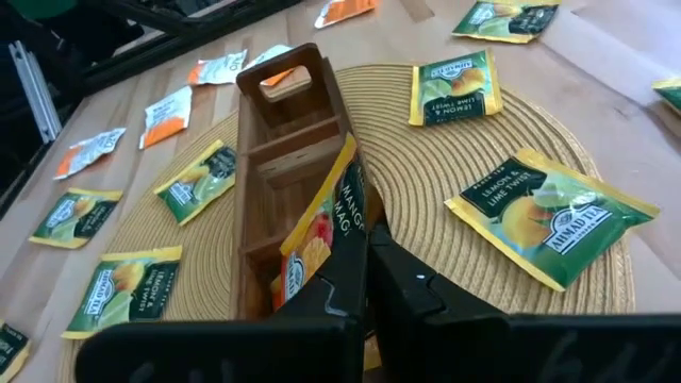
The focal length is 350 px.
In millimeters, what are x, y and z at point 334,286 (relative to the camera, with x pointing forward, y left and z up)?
(69, 1, -19)

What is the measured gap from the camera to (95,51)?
616 millimetres

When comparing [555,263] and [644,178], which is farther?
[644,178]

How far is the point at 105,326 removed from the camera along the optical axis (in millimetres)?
235

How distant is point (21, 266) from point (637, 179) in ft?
1.59

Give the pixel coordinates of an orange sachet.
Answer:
(318,230)

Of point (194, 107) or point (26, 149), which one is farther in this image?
point (26, 149)

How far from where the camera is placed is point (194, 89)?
0.44 meters

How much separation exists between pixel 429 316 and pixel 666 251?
167mm

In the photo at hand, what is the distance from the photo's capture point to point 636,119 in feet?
0.67

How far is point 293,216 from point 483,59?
19.4 cm

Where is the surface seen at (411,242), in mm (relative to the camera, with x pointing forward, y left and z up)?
(202, -42, -31)

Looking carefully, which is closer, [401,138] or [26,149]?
[401,138]

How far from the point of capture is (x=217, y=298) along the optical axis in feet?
0.73

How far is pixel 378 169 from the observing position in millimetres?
248

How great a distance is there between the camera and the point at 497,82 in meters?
0.26

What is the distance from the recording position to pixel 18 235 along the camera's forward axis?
1.185 ft

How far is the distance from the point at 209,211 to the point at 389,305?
0.24m
